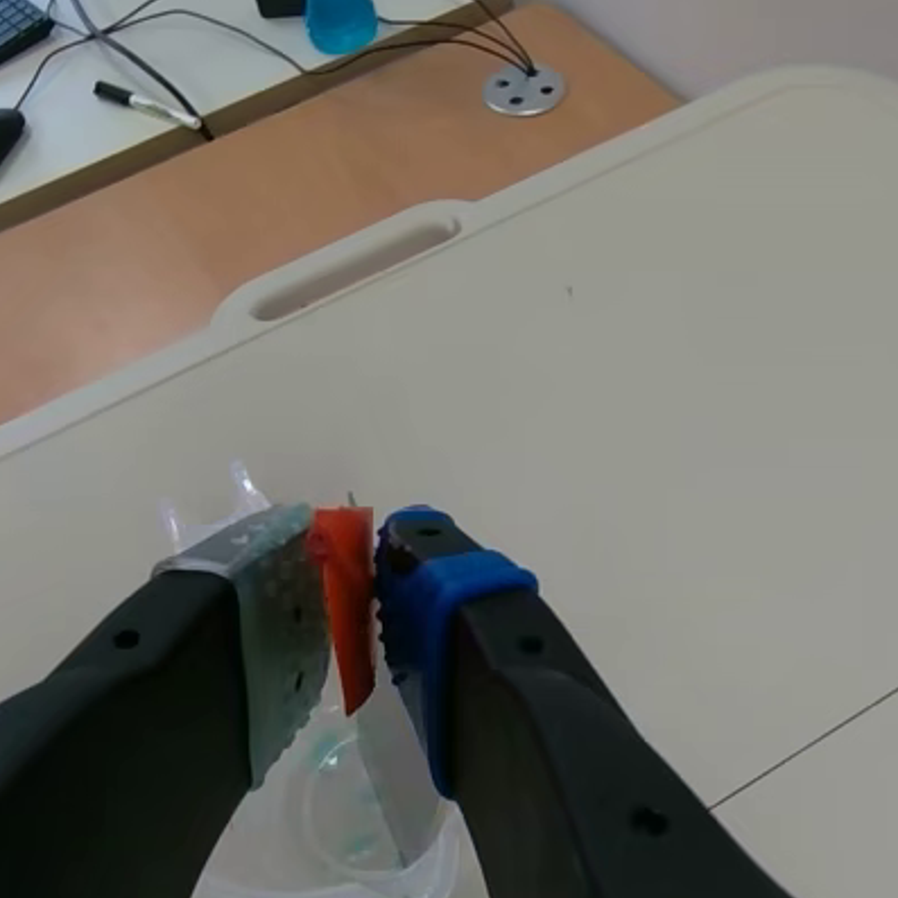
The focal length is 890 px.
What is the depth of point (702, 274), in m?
0.372
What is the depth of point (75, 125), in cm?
83.8
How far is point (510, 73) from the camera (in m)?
0.822
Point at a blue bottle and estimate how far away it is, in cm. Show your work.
Pixel: (344, 21)
Edges: (306, 18), (374, 18)
Size in the image = 374 − 306 = 68 px
True size ≈ 6.6 cm
Distance from the camera = focal length × true size ÷ size in the image = 890 × 6.6 ÷ 68 = 86.4 cm
